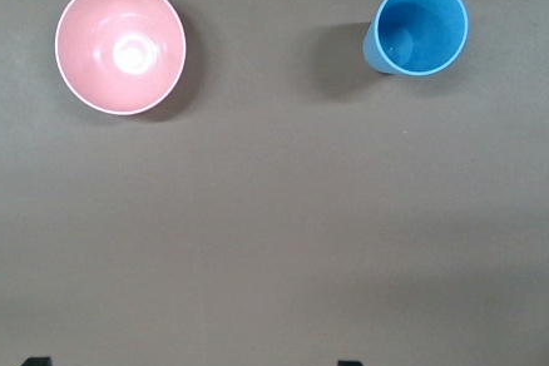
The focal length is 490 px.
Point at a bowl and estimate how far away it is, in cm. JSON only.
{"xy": [120, 39], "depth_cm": 54.1}
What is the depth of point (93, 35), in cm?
53.1
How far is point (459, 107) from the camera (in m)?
0.547
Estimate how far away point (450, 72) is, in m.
0.542
